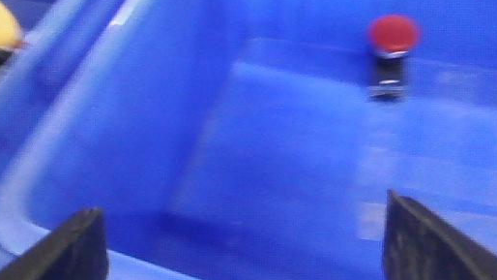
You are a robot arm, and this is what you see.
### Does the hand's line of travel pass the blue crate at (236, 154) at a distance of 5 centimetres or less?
no

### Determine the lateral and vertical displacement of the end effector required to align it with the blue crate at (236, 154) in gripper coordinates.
0.4 centimetres left / 12.1 centimetres down

